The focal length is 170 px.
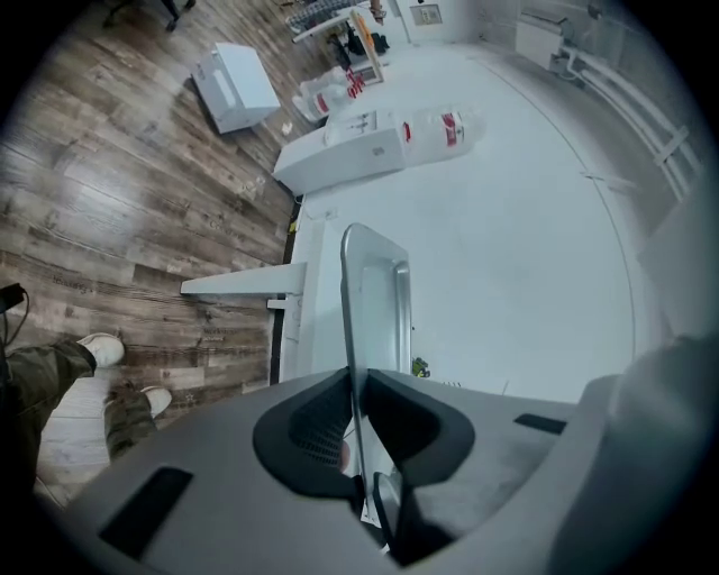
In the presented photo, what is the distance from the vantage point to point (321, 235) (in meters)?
0.229

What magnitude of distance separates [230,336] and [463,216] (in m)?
1.302

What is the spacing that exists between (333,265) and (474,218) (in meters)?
0.803

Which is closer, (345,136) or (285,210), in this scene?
(345,136)

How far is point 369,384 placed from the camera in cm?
9.9

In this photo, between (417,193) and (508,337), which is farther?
(417,193)

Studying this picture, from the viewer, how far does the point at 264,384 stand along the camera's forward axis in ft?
2.870

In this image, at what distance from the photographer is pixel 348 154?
31.85 inches

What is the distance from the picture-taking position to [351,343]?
0.096m

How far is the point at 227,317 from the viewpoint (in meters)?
0.718

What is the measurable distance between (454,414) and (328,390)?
0.197ft

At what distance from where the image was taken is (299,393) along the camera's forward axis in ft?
0.232

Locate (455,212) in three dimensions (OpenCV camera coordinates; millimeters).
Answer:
(481, -370, 731)

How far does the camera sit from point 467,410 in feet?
0.171

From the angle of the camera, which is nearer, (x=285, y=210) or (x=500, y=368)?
(x=500, y=368)

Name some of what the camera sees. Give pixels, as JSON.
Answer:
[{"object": "tray", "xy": [376, 294]}]

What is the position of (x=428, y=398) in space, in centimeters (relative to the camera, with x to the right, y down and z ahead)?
(3.2, 5.0, 6.6)

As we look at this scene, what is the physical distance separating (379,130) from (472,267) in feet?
2.603
